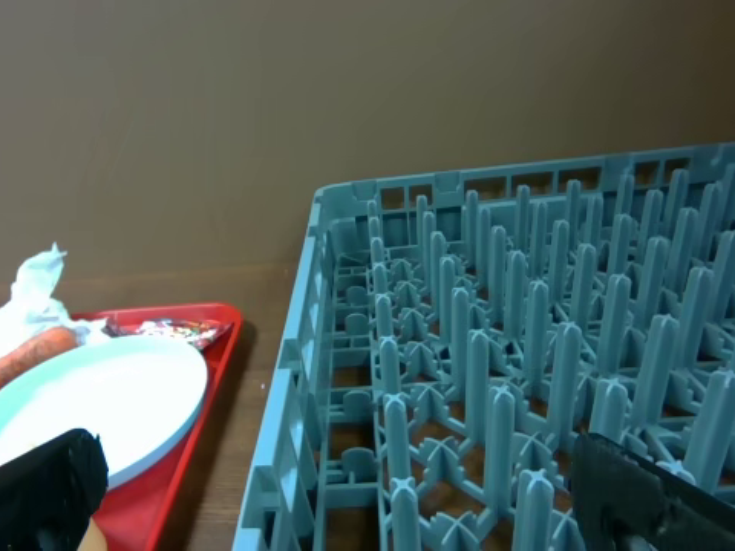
[request] So how far away from us is pixel (x=680, y=135) in this picture?
[reply] 56.8 cm
[request] what depth is pixel (x=153, y=51) at
[reply] 52.0 cm
[request] I'm trying to figure out how much farther back pixel (x=65, y=427) is than pixel (x=337, y=476). Any idea?
[reply] 7.5 cm
[request] Is it more than 25 cm from the camera to pixel (x=602, y=169)? Return a boolean.
[reply] true
[request] What's the depth of pixel (x=578, y=150) in this frame?
[reply] 57.6 cm
[request] Tell me the distance from the viewpoint to pixel (x=107, y=518).
[reply] 30.3 cm
